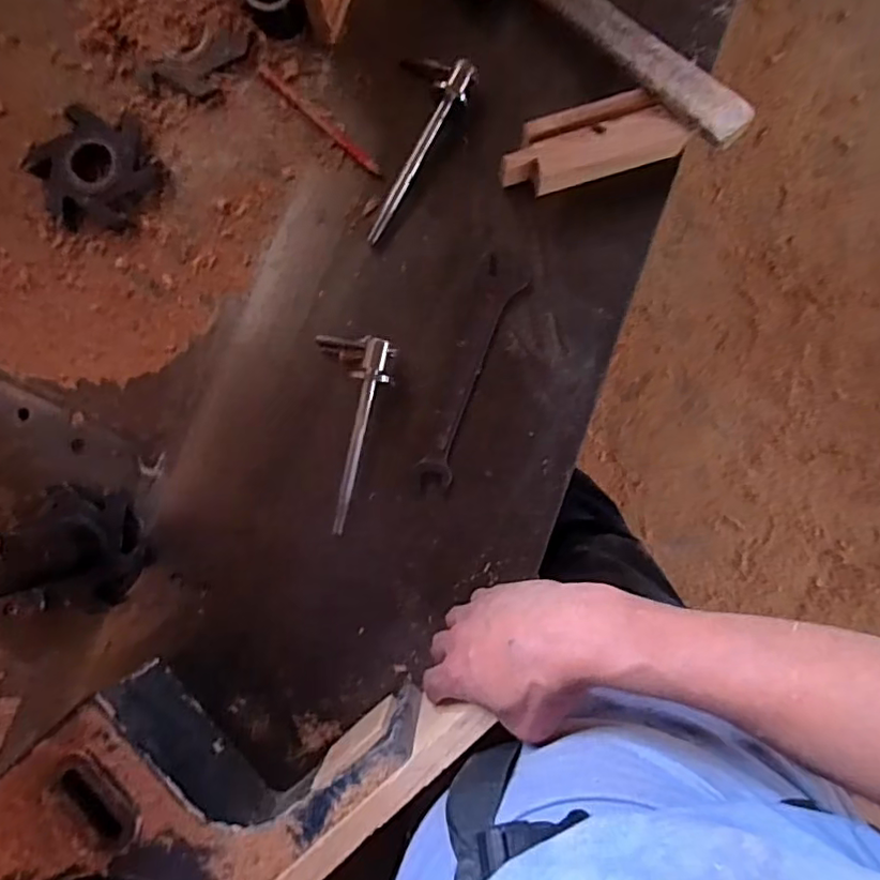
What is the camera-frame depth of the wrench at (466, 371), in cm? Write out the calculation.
Opposite edges: (506, 256), (426, 490)
Physical size parallel to the image plane ≈ 21.1 cm
Size in pixels = √((506 − 426)² + (490 − 256)²) = 247 px
Focal length ≈ 610 px
Depth = focal length × physical size / size in pixels = 610 × 21.1 / 247 = 52.1 cm
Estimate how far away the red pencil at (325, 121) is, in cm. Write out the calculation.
Opposite edges: (258, 66), (381, 175)
Physical size parallel to the image plane ≈ 14.7 cm
Size in pixels = √((381 − 258)² + (175 − 66)²) = 164 px
Depth = focal length × physical size / size in pixels = 610 × 14.7 / 164 = 54.7 cm
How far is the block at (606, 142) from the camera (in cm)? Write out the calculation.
Opposite edges: (501, 181), (685, 126)
Physical size parallel to the image plane ≈ 16.4 cm
Size in pixels = √((685 − 501)² + (181 − 126)²) = 192 px
Depth = focal length × physical size / size in pixels = 610 × 16.4 / 192 = 52.1 cm
